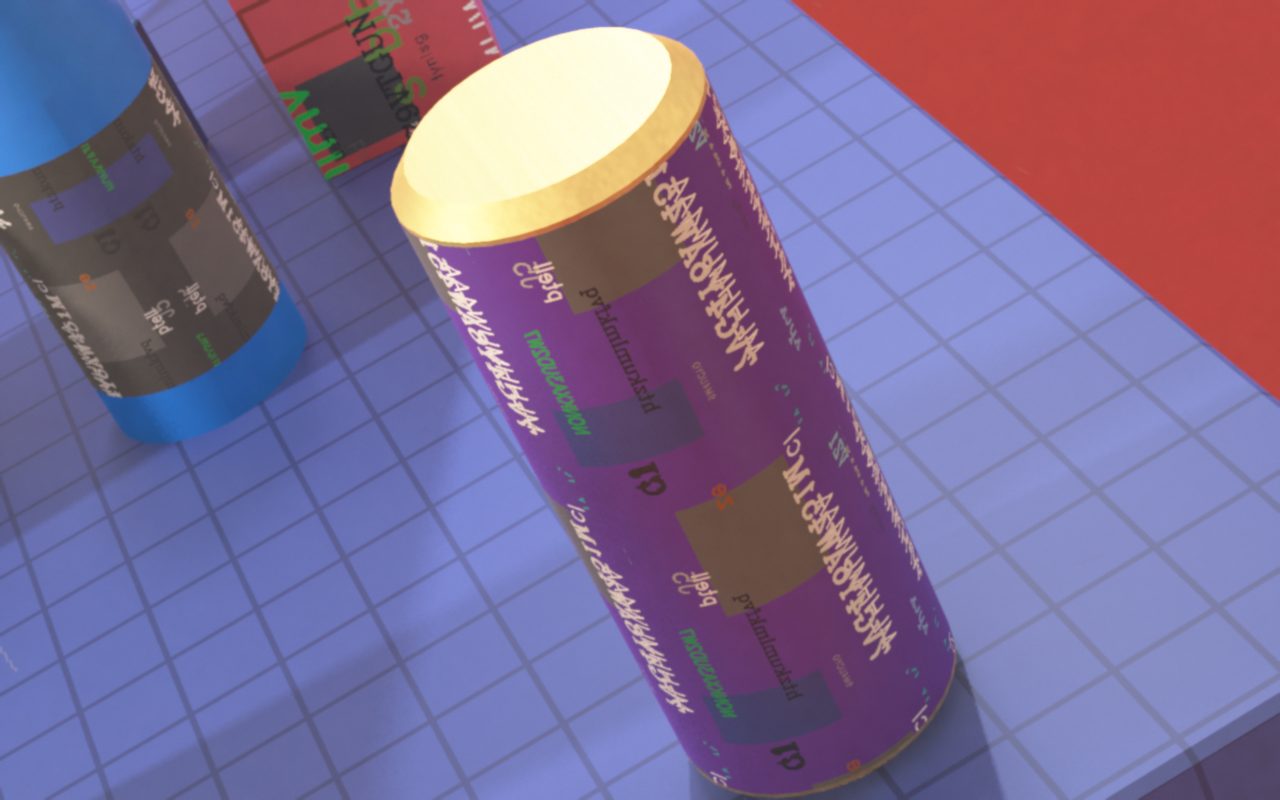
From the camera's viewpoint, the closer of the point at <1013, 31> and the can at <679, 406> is the can at <679, 406>.
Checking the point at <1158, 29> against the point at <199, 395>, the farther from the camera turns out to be the point at <1158, 29>.
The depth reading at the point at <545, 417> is 0.44 m.
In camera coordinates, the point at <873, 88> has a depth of 0.66 m.
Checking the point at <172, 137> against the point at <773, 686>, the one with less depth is the point at <773, 686>.
